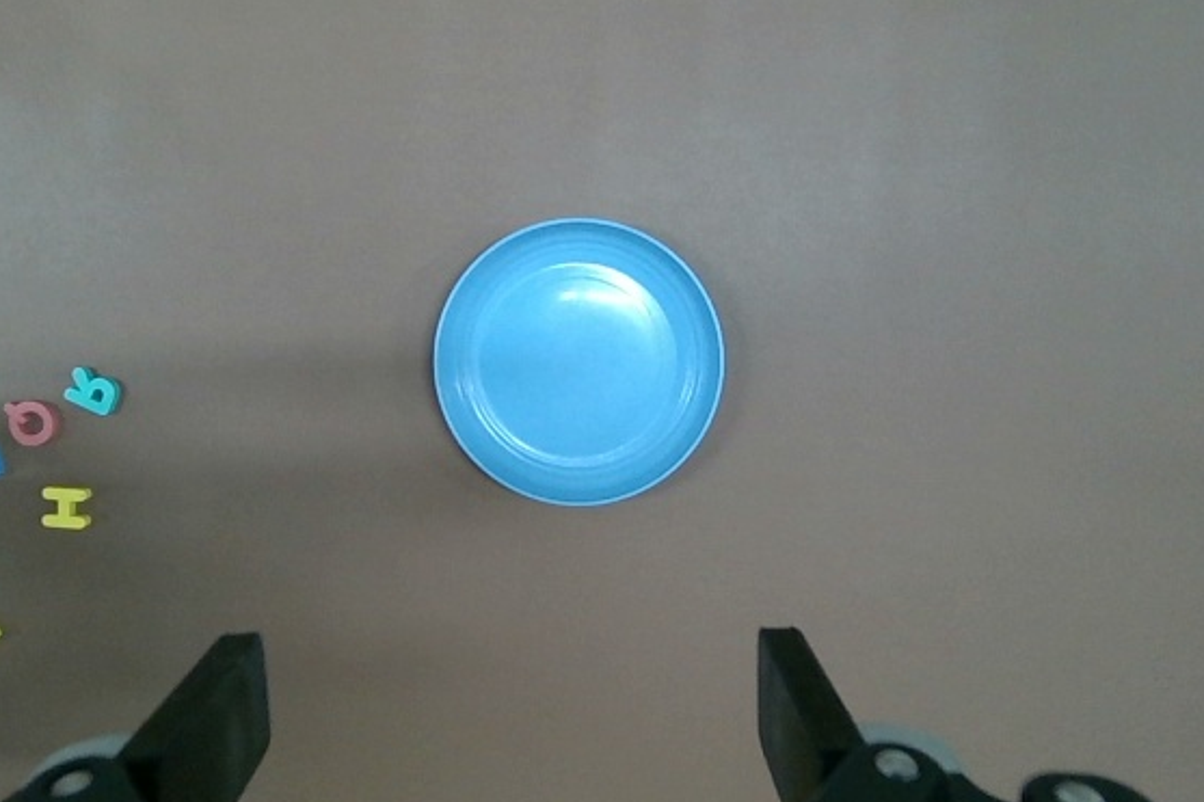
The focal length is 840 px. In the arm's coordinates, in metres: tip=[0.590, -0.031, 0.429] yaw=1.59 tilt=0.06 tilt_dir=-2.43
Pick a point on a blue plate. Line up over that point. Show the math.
Blue plate: at (580, 338)
Going straight down, the gripper lands at: (570, 377)
Gap right in the image: about 0.008 m
Gap up in the image: about 0.028 m
Image right, in the arm's axes = (cos(yaw), sin(yaw)) = (cos(1.59), sin(1.59)) = (-0.019, 1.000)
Image up, in the arm's axes = (-sin(yaw), cos(yaw)) = (-1.000, -0.019)
Move = gap right * image right + gap up * image up = 0.008 * (-0.019, 1.000) + 0.028 * (-1.000, -0.019) = (-0.028, 0.007) m
Goal = tip + move = (0.590, -0.031) + (-0.028, 0.007) = (0.562, -0.024) m
Distance to move = sqrt((-0.028)^2 + 0.007^2) = 0.029 m
Lined up before the move (within 0.02 m)? 0.029 >= 0.02, so no
